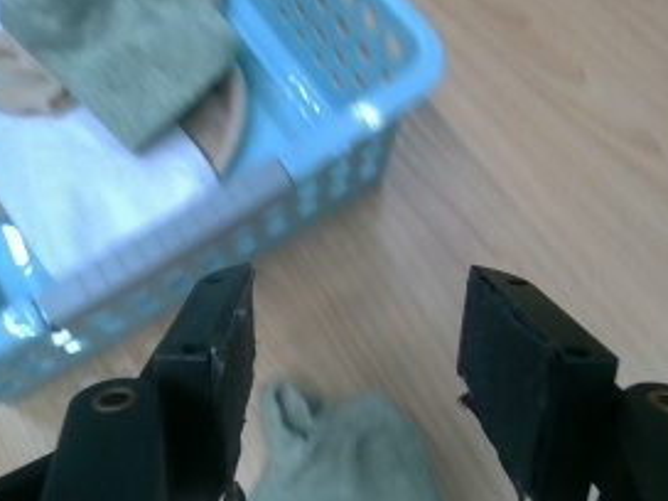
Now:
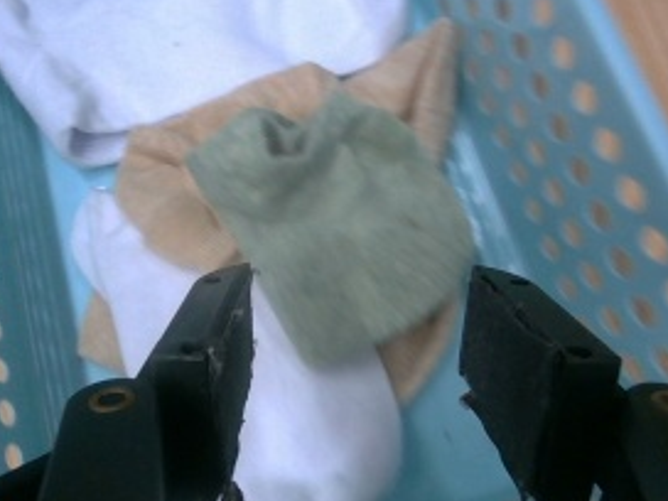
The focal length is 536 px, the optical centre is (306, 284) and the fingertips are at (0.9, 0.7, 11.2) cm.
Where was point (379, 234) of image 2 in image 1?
[156, 36]
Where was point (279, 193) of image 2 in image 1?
[70, 18]
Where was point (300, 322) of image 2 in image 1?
[115, 114]
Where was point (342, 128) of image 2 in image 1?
out of view
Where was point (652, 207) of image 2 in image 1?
out of view
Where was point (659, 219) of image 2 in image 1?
out of view
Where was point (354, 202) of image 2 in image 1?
[135, 20]
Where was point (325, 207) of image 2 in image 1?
[113, 30]
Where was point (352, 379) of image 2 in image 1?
[168, 155]
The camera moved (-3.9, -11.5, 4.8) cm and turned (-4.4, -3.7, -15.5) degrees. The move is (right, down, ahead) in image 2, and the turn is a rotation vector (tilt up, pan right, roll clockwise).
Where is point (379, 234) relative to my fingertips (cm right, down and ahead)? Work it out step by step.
Match in image 1: (156, 36)
Lens distortion: small
Without the rotation = (156, 36) rotated by (4.4, 3.7, 15.5) degrees = (266, -40)
Shift in y = -40 - 234 = -274 px
Pixels from centre = -40 - 284 = -324 px
Depth = (focal length * move down - pixels from centre * move ahead) / shift = (536 * (-11.5) - (-324) * 4.8) / (-274) = (-6164 - (-1555.2)) / (-274) = -4608.8 / (-274) = 16.8 cm
Right of the camera = (x - centre x) * depth / focal length = (379 - 306) * 16.8 / 536 = 2.3 cm
Down from the camera = (y - centre y) * depth / focal length = (234 - 284) * 16.8 / 536 = -1.6 cm
From the fingertips = (right, down, depth) - fingertips = (2.3, -1.6, 16.8) - (0.9, 0.7, 11.2) = (1.4, -2.3, 5.6) cm
Between the fingers? no
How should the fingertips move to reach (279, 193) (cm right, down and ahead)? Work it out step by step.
Match in image 1: (70, 18)
Lens distortion: small
Without the rotation = (70, 18) rotated by (4.4, 3.7, 15.5) degrees = (186, -80)
Shift in y = -80 - 193 = -273 px
Pixels from centre = -80 - 284 = -364 px
Depth = (focal length * move down - pixels from centre * move ahead) / shift = (536 * (-11.5) - (-364) * 4.8) / (-273) = (-6164 - (-1747.2)) / (-273) = -4416.8 / (-273) = 16.2 cm
Right of the camera = (x - centre x) * depth / focal length = (279 - 306) * 16.2 / 536 = -0.8 cm
Down from the camera = (y - centre y) * depth / focal length = (193 - 284) * 16.2 / 536 = -2.8 cm
From the fingertips = (right, down, depth) - fingertips = (-0.8, -2.8, 16.2) - (0.9, 0.7, 11.2) = (-1.7, -3.5, 5.0) cm
Between the fingers? no
